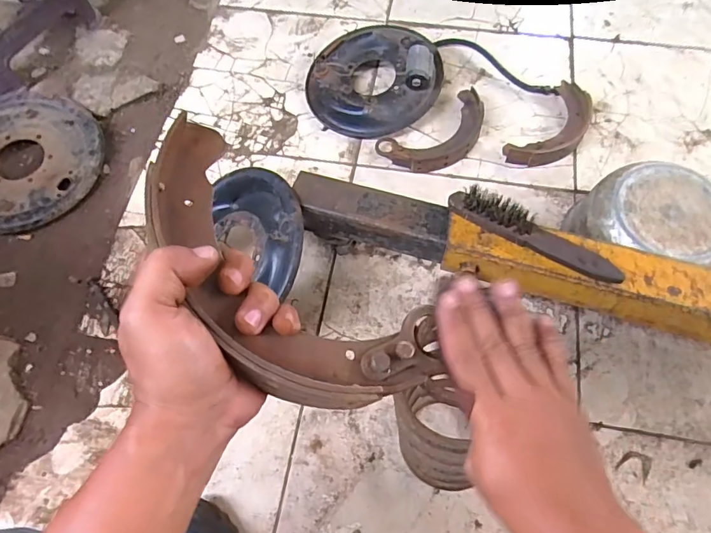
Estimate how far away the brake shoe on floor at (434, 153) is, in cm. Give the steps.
Opposite edges: (378, 154), (478, 95)
Actual size across the view ≈ 22.1 cm
Size in the image = √((478 − 378)² + (154 − 95)²) = 116 px
Focal length ≈ 470 px
Depth = focal length × actual size ÷ size in the image = 470 × 22.1 ÷ 116 = 89.5 cm
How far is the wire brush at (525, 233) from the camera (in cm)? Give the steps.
Opposite edges: (450, 195), (624, 273)
Actual size across the view ≈ 24.5 cm
Size in the image = √((624 − 450)² + (273 − 195)²) = 191 px
Depth = focal length × actual size ÷ size in the image = 470 × 24.5 ÷ 191 = 60.3 cm
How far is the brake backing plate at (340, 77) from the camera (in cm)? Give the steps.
Opposite edges: (306, 81), (443, 81)
Actual size across the view ≈ 27.3 cm
Size in the image = 443 − 306 = 137 px
Depth = focal length × actual size ÷ size in the image = 470 × 27.3 ÷ 137 = 93.7 cm
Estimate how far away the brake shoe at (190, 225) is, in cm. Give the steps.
Opposite edges: (151, 163), (442, 402)
Actual size across the view ≈ 22.3 cm
Size in the image = √((442 − 151)² + (402 − 163)²) = 377 px
Depth = focal length × actual size ÷ size in the image = 470 × 22.3 ÷ 377 = 27.8 cm
